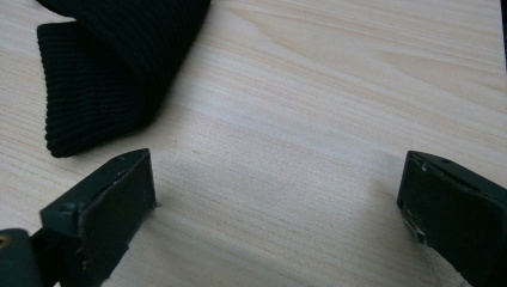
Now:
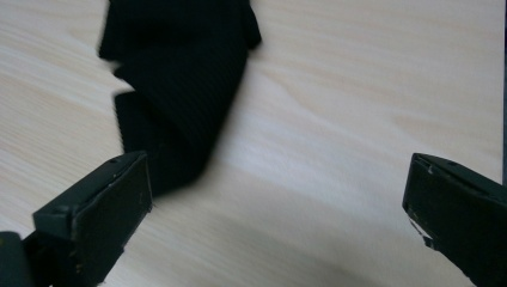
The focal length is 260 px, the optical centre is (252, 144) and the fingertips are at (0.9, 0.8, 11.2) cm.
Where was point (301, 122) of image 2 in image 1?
[277, 61]
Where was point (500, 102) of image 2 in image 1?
[500, 36]
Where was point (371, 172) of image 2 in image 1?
[361, 112]
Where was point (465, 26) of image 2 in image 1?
out of view
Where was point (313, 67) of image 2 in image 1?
[290, 4]
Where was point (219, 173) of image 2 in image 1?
[173, 119]
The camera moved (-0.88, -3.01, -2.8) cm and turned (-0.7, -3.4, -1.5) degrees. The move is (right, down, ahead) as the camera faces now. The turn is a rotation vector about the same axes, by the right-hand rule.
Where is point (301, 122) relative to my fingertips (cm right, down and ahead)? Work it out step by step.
Same point in image 1: (277, 61)
Lens distortion: small
Corrected for the turn = (277, 61) rotated by (0.7, 3.4, 1.5) degrees = (295, 58)
Parallax in y = 58 - 122 = -64 px
Pixels from centre = 58 - 144 = -86 px
Depth = (focal length * move down - pixels from centre * move ahead) / parallax = (260 * (-3.01) - (-86) * (-2.8)) / (-64) = (-782.6 - 240.8) / (-64) = -1023.4 / (-64) = 16.0 cm
Right of the camera = (x - centre x) * depth / focal length = (301 - 252) * 16.0 / 260 = 3.0 cm
Down from the camera = (y - centre y) * depth / focal length = (122 - 144) * 16.0 / 260 = -1.4 cm
From the fingertips = (right, down, depth) - fingertips = (3.0, -1.4, 16.0) - (0.9, 0.8, 11.2) = (2.1, -2.2, 4.8) cm
Between the fingers? no
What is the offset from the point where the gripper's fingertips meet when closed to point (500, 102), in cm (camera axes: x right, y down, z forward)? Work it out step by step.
Same point in image 1: (500, 36)
Lens distortion: small
Corrected for the turn = (500, 36) rotated by (0.7, 3.4, 1.5) degrees = (536, 33)
Parallax in y = 33 - 102 = -69 px
Pixels from centre = 33 - 144 = -111 px
Depth = (focal length * move down - pixels from centre * move ahead) / parallax = (260 * (-3.01) - (-111) * (-2.8)) / (-69) = (-782.6 - 310.8) / (-69) = -1093.4 / (-69) = 15.8 cm
Right of the camera = (x - centre x) * depth / focal length = (500 - 252) * 15.8 / 260 = 15.1 cm
Down from the camera = (y - centre y) * depth / focal length = (102 - 144) * 15.8 / 260 = -2.6 cm
From the fingertips = (right, down, depth) - fingertips = (15.1, -2.6, 15.8) - (0.9, 0.8, 11.2) = (14.2, -3.4, 4.6) cm
Between the fingers? no
